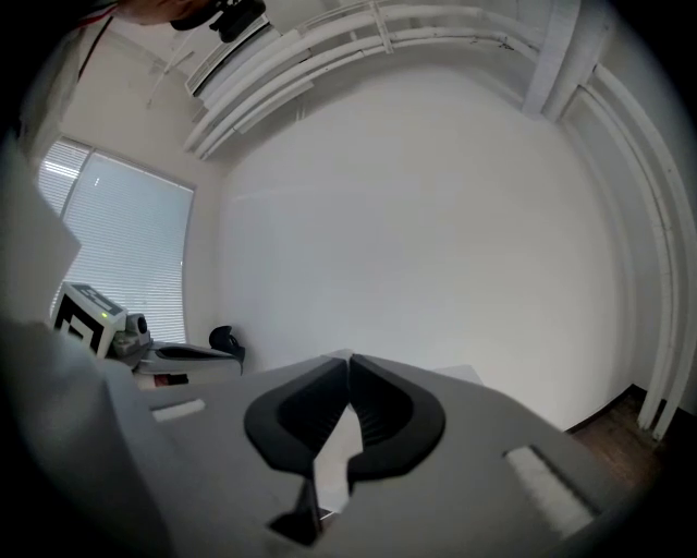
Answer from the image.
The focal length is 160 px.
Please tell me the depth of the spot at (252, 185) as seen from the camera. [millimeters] 1161
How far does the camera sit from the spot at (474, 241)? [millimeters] 584
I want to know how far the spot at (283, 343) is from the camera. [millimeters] 882
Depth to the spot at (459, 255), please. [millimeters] 605
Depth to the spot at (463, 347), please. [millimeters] 565
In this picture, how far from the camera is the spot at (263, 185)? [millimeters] 1098
